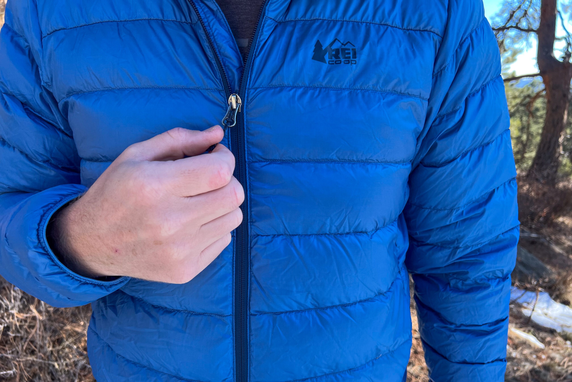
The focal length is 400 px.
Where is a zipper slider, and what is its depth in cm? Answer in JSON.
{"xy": [229, 115], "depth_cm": 32.4}
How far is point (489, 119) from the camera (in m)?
0.371
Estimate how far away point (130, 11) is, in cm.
33.7
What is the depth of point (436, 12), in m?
0.340
